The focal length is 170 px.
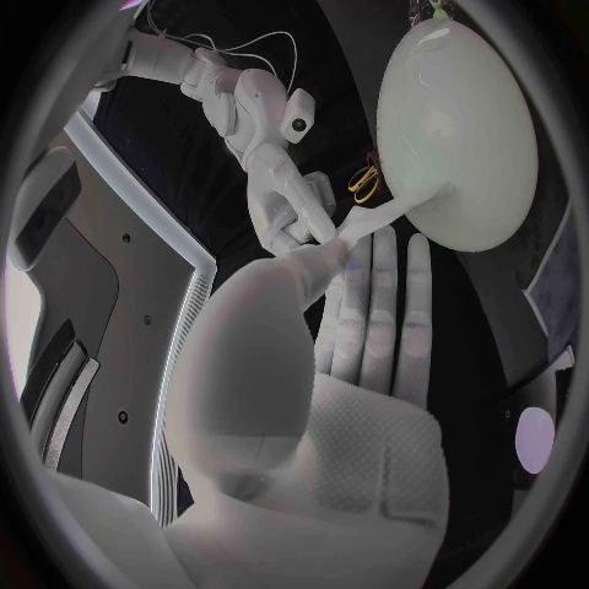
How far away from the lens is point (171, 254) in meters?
1.214

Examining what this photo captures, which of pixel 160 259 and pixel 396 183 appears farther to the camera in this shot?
pixel 160 259

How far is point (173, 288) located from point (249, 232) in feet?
2.558

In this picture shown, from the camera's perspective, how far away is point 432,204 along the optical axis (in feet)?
0.298

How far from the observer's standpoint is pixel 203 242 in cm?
143.1

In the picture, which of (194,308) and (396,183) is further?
(194,308)

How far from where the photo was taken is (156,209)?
1.102 meters

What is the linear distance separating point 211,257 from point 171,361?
2.812 ft

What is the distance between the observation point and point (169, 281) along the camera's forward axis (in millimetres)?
1189

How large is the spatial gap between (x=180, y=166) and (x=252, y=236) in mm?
704

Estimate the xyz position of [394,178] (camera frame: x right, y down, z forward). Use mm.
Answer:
(82, -78, 111)

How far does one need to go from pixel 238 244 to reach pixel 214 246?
307 millimetres

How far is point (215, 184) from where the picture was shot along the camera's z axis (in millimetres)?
985

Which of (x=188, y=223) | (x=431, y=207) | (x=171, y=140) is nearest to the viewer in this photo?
(x=431, y=207)

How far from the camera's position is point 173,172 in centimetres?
92.2

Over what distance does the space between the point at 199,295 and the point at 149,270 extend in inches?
19.23

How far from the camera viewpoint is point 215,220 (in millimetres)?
1217

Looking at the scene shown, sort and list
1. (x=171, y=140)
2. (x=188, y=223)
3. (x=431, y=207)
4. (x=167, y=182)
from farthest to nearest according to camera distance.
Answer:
(x=188, y=223)
(x=167, y=182)
(x=171, y=140)
(x=431, y=207)

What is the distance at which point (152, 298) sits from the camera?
1.056 metres

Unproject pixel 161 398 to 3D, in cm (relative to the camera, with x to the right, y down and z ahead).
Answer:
(-107.9, 66.0, 96.8)

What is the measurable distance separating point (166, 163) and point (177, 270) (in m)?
0.729

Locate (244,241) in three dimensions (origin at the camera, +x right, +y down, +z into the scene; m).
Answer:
(-0.418, -0.353, 1.285)

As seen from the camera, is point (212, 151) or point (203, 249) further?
point (203, 249)
